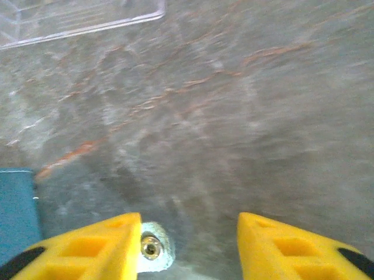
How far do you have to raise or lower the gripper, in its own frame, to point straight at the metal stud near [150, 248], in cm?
2.1 down
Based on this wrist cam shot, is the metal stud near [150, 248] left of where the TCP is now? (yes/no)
yes
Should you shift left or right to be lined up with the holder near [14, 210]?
left
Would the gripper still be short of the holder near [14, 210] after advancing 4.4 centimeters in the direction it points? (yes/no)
no
